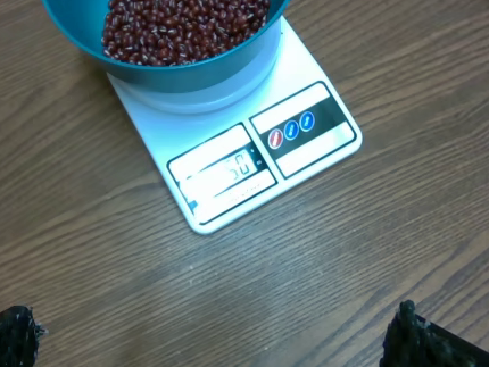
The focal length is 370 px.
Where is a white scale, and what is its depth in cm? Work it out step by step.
Pixel: (241, 138)
Edge pixels: (153, 158), (320, 67)
Apparent span = sqrt((320 - 153)^2 + (158 - 67)^2) = 190 px
Actual span: about 15.1 cm
Depth = focal length * actual span / apparent span = 370 * 15.1 / 190 = 29.4 cm
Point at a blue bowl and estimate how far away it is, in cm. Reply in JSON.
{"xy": [76, 9], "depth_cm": 25.7}
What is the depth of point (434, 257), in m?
0.277
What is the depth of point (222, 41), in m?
0.265
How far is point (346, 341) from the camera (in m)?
0.265
